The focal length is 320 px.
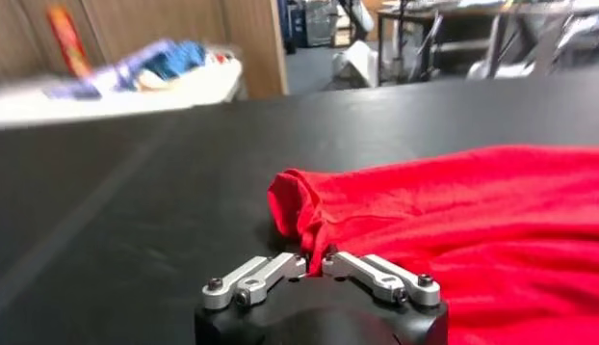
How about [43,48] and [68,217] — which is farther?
[43,48]

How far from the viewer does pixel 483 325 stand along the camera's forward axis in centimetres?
19.3

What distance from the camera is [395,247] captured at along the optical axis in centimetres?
23.6

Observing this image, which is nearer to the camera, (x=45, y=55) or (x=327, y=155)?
(x=327, y=155)

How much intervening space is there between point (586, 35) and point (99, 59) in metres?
2.145

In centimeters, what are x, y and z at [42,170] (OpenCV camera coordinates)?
(-32.9, -0.3, 40.1)

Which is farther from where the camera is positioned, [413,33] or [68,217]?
[413,33]

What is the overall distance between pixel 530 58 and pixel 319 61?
2.922 m

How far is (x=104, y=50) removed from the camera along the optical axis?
121.5 centimetres

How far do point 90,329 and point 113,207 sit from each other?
0.144 metres

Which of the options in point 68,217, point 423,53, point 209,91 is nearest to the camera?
point 68,217

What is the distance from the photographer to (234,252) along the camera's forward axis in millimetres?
239

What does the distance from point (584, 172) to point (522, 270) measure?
121 millimetres

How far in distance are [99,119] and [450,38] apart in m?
4.008

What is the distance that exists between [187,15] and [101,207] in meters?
1.151

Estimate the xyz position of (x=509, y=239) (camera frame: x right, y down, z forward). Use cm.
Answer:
(13.9, 4.4, 20.7)

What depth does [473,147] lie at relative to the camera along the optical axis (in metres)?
0.351

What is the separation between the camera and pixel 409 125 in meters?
0.419

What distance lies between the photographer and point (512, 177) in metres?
0.267

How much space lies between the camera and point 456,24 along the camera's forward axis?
11.615ft

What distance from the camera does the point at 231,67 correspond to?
0.911 m

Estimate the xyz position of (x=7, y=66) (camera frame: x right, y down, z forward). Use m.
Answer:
(-1.291, -0.465, 1.383)

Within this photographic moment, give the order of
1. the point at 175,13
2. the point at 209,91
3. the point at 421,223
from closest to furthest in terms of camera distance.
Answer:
the point at 421,223, the point at 209,91, the point at 175,13
